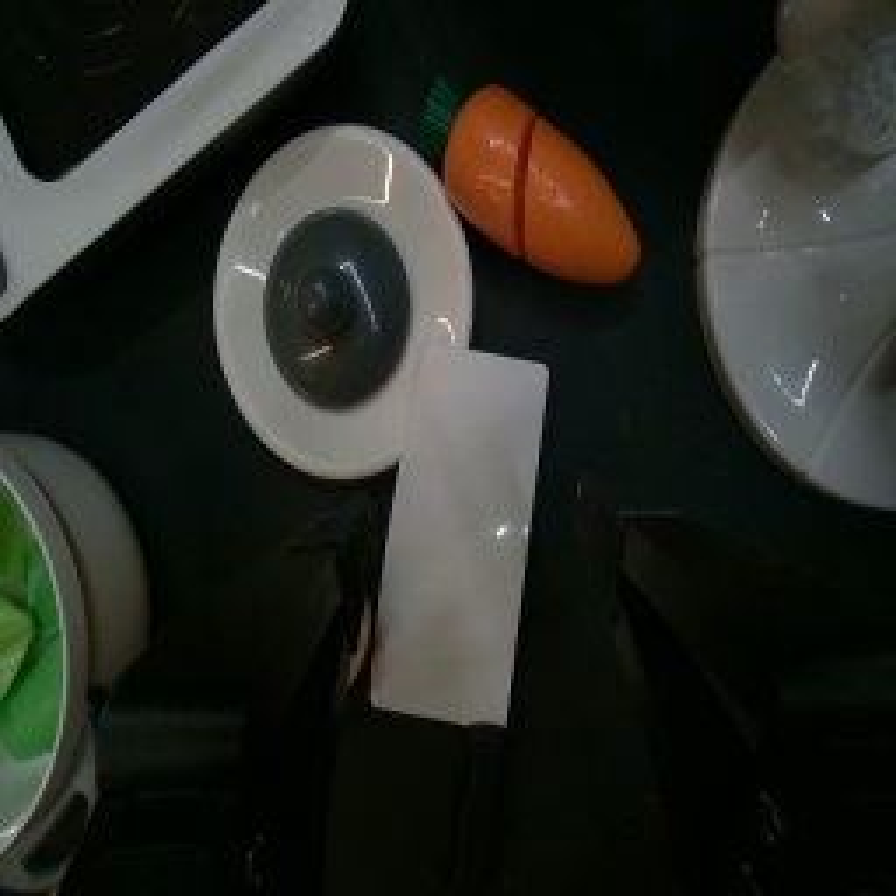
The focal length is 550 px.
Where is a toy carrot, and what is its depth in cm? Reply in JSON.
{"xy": [544, 183], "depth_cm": 18.6}
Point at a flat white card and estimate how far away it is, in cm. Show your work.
Location: (463, 544)
Edges: (390, 527), (526, 543)
Size in the image = √((526 − 390)² + (543 − 527)²) = 137 px
Actual size ≈ 5.2 cm
Distance from the camera = focal length × actual size ÷ size in the image = 550 × 5.2 ÷ 137 = 20.9 cm
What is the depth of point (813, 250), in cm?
19.2
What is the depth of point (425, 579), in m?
0.211
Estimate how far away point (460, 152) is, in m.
0.189
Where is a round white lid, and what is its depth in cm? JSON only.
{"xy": [341, 302], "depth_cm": 20.3}
